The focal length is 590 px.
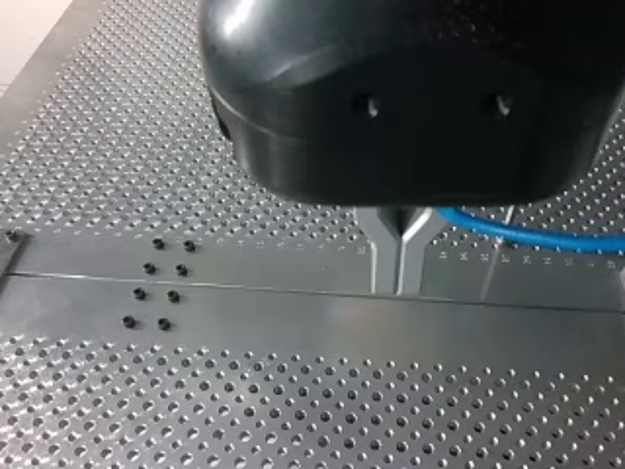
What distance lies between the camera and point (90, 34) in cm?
85.3

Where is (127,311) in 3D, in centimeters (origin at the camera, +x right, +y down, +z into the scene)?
(-16.3, 6.8, 53.6)

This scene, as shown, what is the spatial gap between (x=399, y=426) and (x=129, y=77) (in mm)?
564

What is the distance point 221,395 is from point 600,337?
327 millimetres

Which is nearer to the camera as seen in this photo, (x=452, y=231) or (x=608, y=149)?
(x=452, y=231)

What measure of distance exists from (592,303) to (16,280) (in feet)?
1.728

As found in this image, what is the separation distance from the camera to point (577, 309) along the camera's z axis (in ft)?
1.708

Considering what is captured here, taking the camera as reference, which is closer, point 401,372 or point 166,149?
point 401,372

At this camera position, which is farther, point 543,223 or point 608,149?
point 608,149

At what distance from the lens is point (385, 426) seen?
0.454m

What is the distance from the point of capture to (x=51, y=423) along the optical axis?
0.469 meters

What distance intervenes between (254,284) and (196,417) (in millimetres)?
135

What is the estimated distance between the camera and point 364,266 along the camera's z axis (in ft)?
1.843

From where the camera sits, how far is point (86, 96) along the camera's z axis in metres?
0.754

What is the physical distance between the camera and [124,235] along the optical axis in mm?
598

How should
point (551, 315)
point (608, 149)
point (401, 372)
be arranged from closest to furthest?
point (401, 372), point (551, 315), point (608, 149)

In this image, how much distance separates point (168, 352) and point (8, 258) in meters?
0.194

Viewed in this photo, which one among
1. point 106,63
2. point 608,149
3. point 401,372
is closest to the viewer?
point 401,372

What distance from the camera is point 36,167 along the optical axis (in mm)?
671

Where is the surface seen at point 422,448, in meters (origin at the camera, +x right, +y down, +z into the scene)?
(0.084, 0.162, 0.442)

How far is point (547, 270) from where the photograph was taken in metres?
0.551

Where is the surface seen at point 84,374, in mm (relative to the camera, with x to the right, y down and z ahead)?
(-185, 114, 497)

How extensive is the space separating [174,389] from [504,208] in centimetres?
36.5
